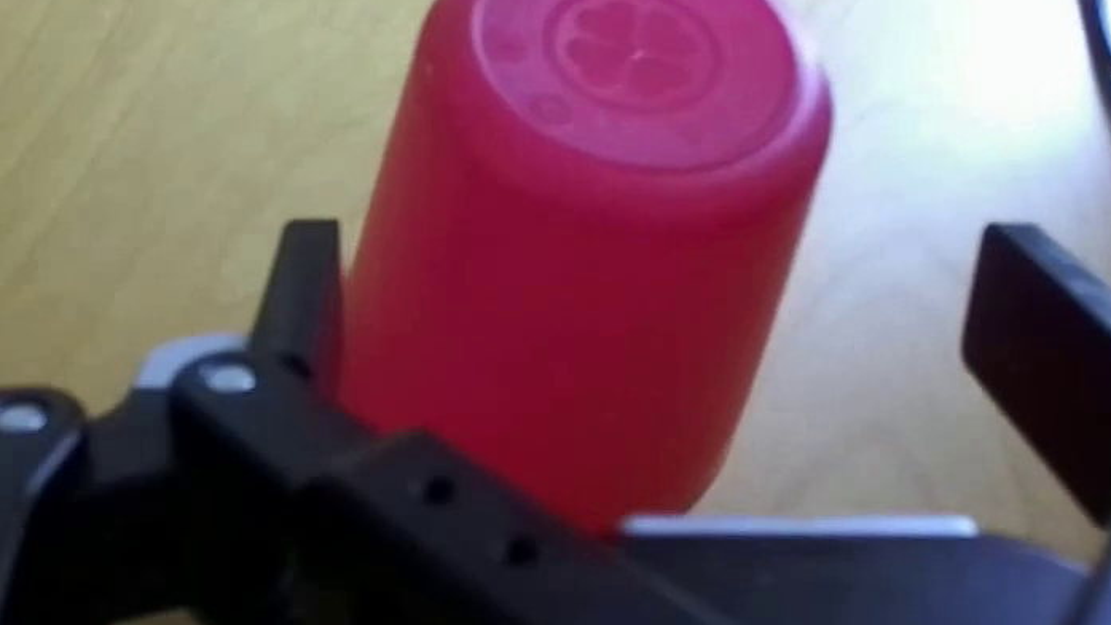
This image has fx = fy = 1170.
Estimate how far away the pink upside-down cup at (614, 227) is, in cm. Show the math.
Actual size ≈ 5.8 cm
Opposite edges: (384, 155), (787, 282)
Size in the image = √((787 − 384)² + (282 − 155)²) = 423 px
Depth = focal length × actual size ÷ size in the image = 1170 × 5.8 ÷ 423 = 16.0 cm
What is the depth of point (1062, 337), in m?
0.137
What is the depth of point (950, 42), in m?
0.283
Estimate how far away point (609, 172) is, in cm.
14.1
